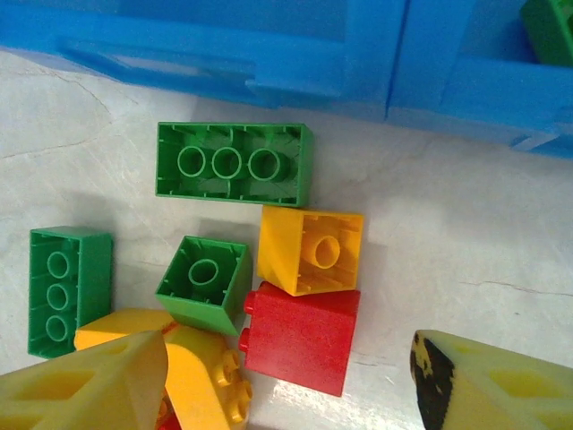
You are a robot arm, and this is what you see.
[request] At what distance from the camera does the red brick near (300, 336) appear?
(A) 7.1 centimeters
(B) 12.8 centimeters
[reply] B
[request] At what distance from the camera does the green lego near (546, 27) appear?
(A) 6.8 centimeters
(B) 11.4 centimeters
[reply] B
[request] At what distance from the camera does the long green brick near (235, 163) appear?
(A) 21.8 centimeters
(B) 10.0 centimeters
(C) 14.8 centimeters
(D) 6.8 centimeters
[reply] C
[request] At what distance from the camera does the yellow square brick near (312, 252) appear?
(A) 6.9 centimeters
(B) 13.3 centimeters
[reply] B
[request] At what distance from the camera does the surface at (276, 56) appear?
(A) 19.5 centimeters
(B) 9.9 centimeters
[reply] B
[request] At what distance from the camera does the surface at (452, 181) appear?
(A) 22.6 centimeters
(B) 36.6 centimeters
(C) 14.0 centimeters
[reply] C
